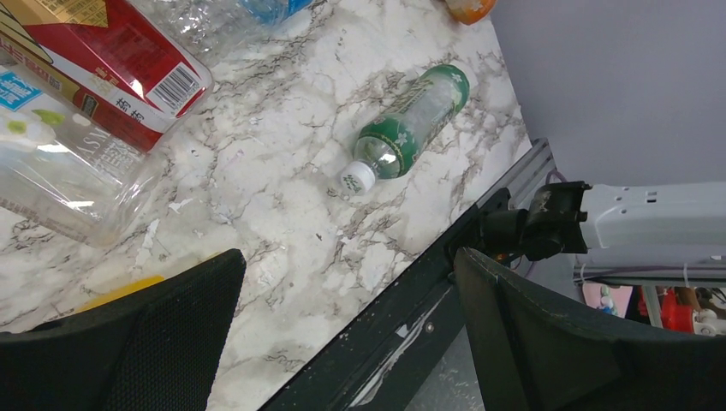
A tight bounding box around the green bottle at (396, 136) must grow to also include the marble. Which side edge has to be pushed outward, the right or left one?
left

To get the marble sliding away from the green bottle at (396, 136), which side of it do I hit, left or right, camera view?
right

